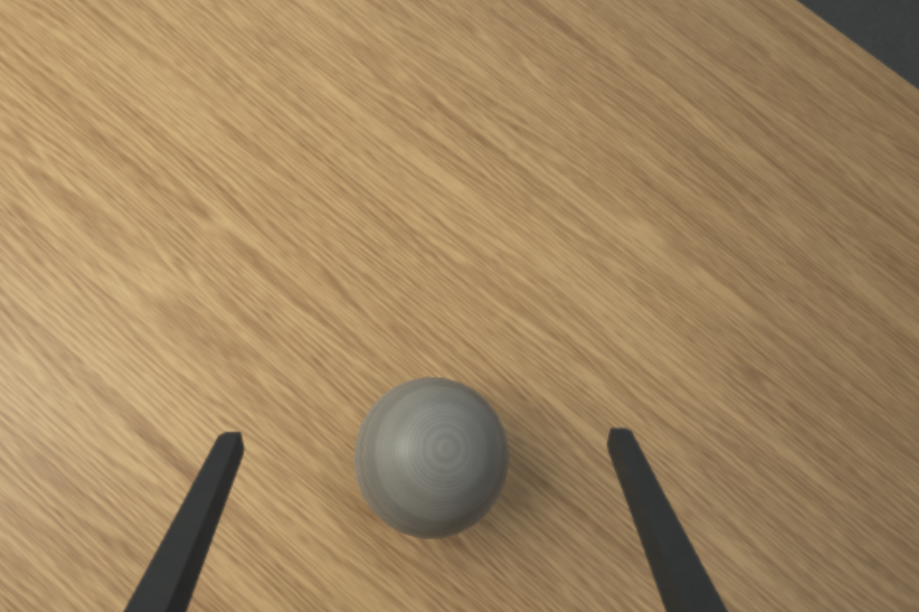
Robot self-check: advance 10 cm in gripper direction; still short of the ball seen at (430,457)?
No

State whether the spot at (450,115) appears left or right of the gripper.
right

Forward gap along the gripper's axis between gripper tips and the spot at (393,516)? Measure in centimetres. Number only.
5.3

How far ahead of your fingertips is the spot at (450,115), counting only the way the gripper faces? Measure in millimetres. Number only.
264

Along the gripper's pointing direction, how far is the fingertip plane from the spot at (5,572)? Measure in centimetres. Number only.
5.3

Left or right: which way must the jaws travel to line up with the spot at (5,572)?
left

